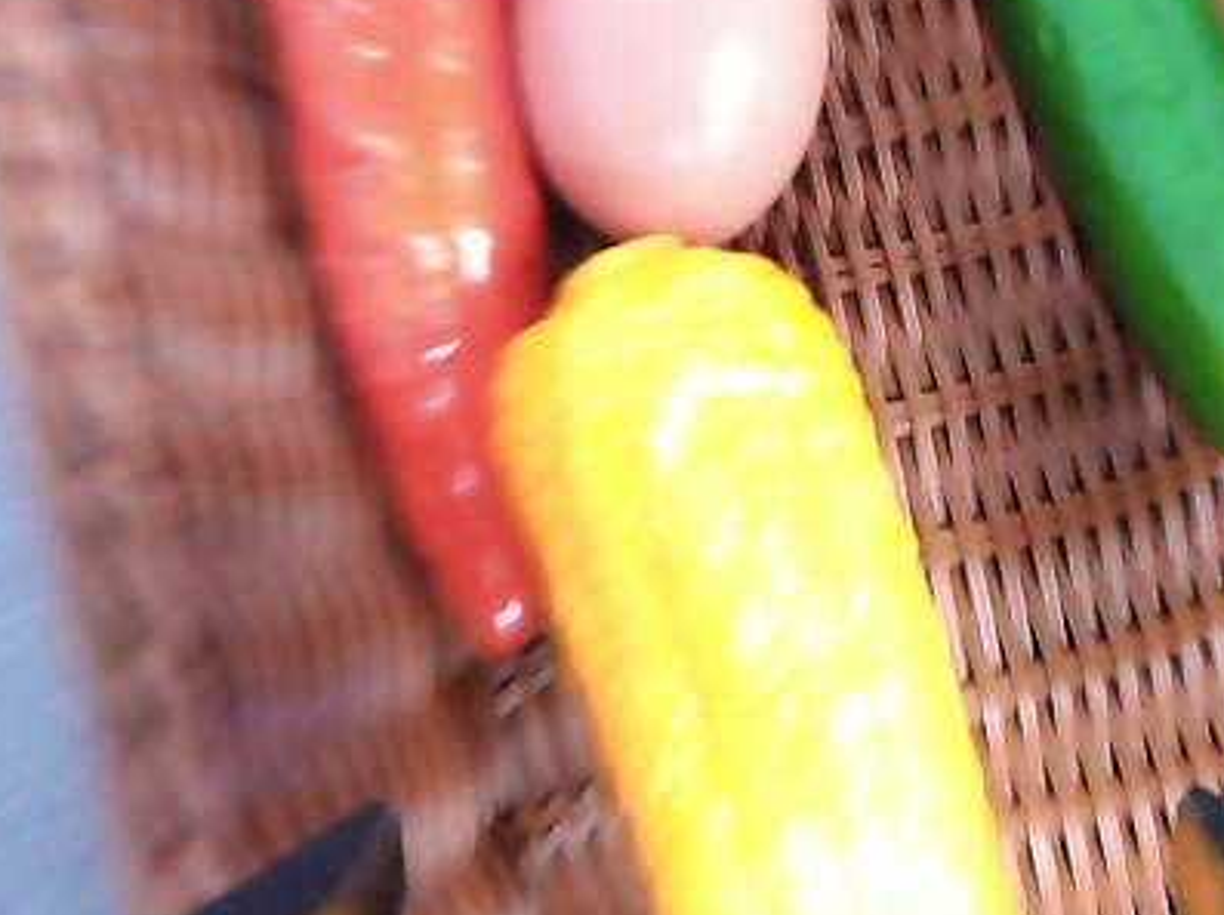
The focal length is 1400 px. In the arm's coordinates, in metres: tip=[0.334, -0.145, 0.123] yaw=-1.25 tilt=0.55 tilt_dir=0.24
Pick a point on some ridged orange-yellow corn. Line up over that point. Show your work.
Ridged orange-yellow corn: pixel (747, 626)
Spot straight below the gripper: (786, 819)
Gap right in the picture: about -0.004 m
Gap up in the picture: about 0.021 m
Picture right, in the arm's axes = (cos(yaw), sin(yaw)) = (cos(-1.25), sin(-1.25)) = (0.315, -0.949)
Picture up, in the arm's axes = (-sin(yaw), cos(yaw)) = (0.949, 0.315)
Move = gap right * picture right + gap up * picture up = -0.004 * (0.315, -0.949) + 0.021 * (0.949, 0.315) = (0.019, 0.010) m
New position = tip + move = (0.334, -0.145) + (0.019, 0.010) = (0.353, -0.135) m
Length of the move = sqrt(0.019^2 + 0.010^2) = 0.021 m
Lined up already (within 0.02 m)? 0.021 >= 0.02, so no
